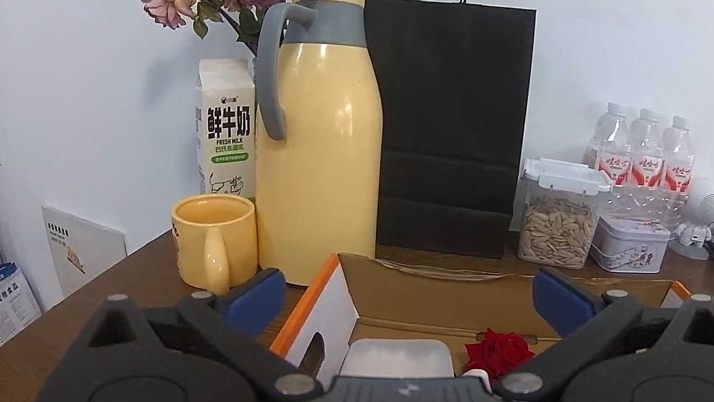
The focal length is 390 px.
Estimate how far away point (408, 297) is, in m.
0.330
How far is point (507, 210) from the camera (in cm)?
49.3
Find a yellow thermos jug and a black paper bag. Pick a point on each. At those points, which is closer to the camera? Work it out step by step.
Yellow thermos jug: at (319, 151), depth ~ 36.1 cm
Black paper bag: at (449, 125), depth ~ 48.5 cm
Depths: 36.1 < 48.5
Closer to the camera: yellow thermos jug
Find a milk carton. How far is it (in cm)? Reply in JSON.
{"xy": [226, 135], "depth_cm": 45.5}
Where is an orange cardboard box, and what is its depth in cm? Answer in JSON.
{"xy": [330, 286], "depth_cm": 29.2}
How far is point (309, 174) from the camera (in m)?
0.364
